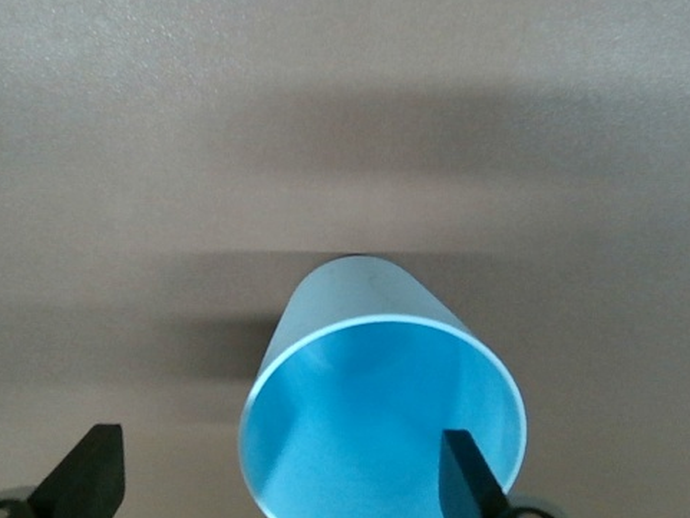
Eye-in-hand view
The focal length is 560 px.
Looking at this photo, what's the depth of point [16, 421]? Answer in a sentence.
Answer: The estimated depth of point [16, 421] from the camera is 23 centimeters.
Is point [111, 362] less than 50 centimeters from the camera?
Answer: yes
Depth-wise, which is further back, point [218, 372] or point [72, 484]? Answer in a sentence.
Answer: Comparing point [218, 372] with point [72, 484], the object at greater depth is point [218, 372].
What's the range from the camera to point [129, 346]? Answer in a sentence.
Answer: In camera coordinates, point [129, 346] has a depth of 22 centimeters.
What's the depth to point [558, 435]? Answer in a sentence.
Answer: Point [558, 435] appears at a camera distance of 25 centimeters.
Find the depth of point [518, 112]. Answer in a sentence.
Answer: The camera is separated from point [518, 112] by 21 centimeters.
